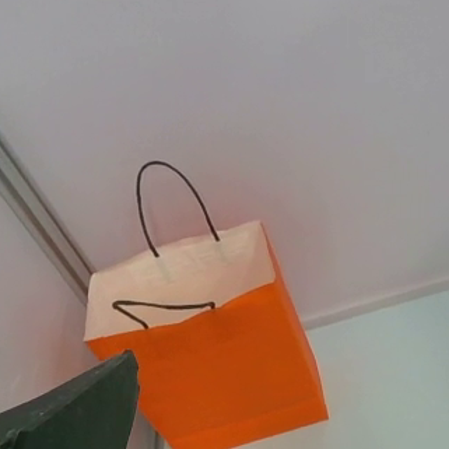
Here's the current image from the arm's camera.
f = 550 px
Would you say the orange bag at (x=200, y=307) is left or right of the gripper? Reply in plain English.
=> Left, that's it.
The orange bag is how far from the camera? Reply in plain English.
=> Depth: 541 millimetres.
